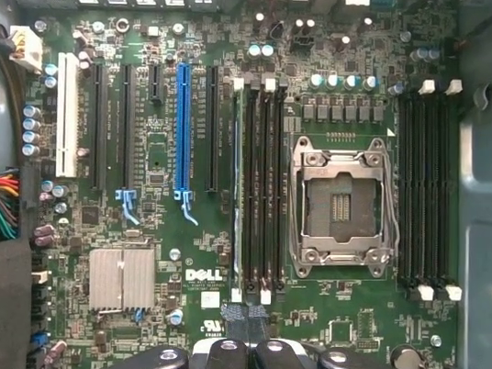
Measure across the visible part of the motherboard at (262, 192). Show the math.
Real span ~ 30.6 cm
Endpoints: (41, 196), (457, 189)
Apparent span = sqrt((457 - 41)**2 + (196 - 189)**2) = 416 px
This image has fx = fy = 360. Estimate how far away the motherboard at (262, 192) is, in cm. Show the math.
Depth = focal length * real span / apparent span = 360 * 30.6 / 416 = 26.5 cm
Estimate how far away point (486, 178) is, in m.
0.25
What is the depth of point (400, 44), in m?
0.28
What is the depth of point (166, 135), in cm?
26.7
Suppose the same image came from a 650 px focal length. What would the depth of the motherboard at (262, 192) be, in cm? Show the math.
Depth = focal length * real span / apparent span = 650 * 30.6 / 416 = 47.8 cm
